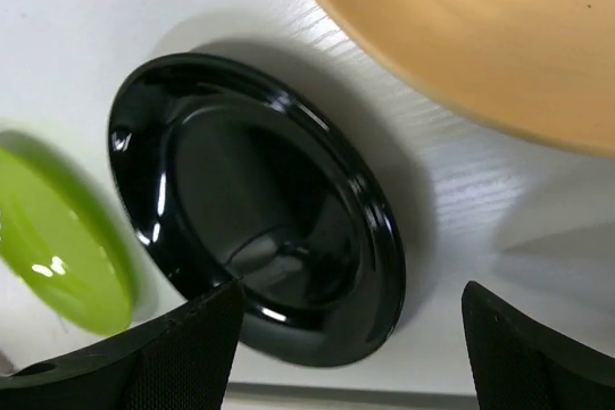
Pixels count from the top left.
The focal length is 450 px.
Input: which is further from the gripper's fingertips, the pale orange-yellow plate at pixel [590, 58] or the black plate at pixel [241, 185]? give the object's name.
Output: the pale orange-yellow plate
Input: With the camera as the reference point, is the green plate at pixel [57, 240] farther or closer than the pale orange-yellow plate at pixel [590, 58]?
Output: farther
Input: In the photo, is the green plate at pixel [57, 240] right or left of the pale orange-yellow plate at pixel [590, 58]?
Output: left
Input: In the image, does the green plate at pixel [57, 240] appear up or down from the pale orange-yellow plate at pixel [590, 58]?
Output: down
